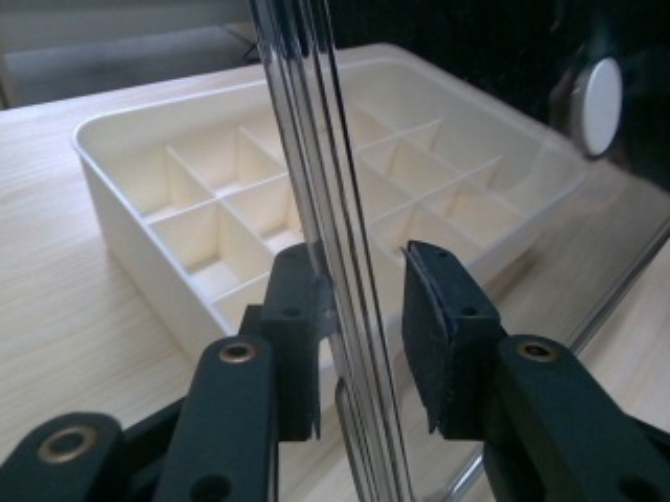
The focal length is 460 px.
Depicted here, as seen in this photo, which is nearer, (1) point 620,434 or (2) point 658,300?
(1) point 620,434

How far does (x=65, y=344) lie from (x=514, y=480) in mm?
237

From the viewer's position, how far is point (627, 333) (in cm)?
33.2

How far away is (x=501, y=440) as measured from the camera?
0.238ft

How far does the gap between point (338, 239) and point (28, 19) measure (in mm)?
1516

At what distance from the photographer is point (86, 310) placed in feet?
0.818

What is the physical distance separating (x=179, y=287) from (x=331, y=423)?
0.107 metres

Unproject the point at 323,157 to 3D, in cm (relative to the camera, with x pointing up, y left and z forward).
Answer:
(1.6, 0.2, 7.6)

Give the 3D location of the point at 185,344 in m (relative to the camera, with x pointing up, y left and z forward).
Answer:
(-0.048, 0.078, 0.232)

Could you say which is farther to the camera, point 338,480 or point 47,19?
point 47,19

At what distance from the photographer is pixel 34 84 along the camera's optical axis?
148.8 centimetres

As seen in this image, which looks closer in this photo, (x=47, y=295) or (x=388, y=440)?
(x=388, y=440)

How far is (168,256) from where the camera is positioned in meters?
0.193

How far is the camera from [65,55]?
1.669m

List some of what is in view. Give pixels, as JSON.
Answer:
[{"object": "tray", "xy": [189, 197]}]

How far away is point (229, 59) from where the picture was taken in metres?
1.951

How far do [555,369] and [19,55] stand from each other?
2046mm

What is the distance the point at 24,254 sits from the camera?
26.7 centimetres
